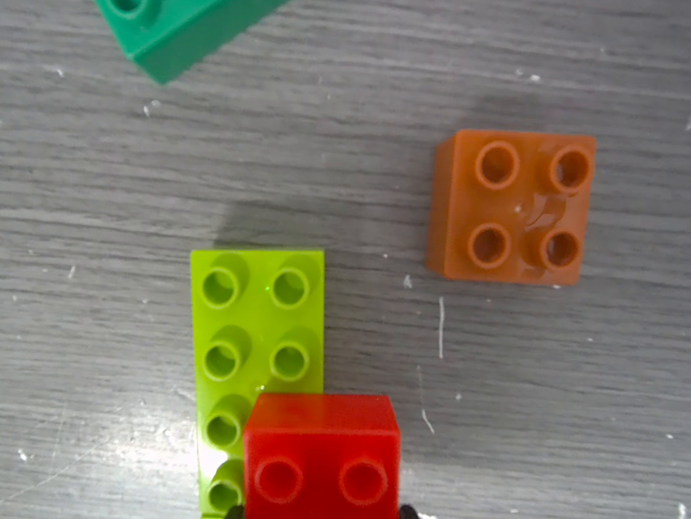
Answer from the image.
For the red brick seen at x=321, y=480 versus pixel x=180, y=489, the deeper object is pixel x=180, y=489.
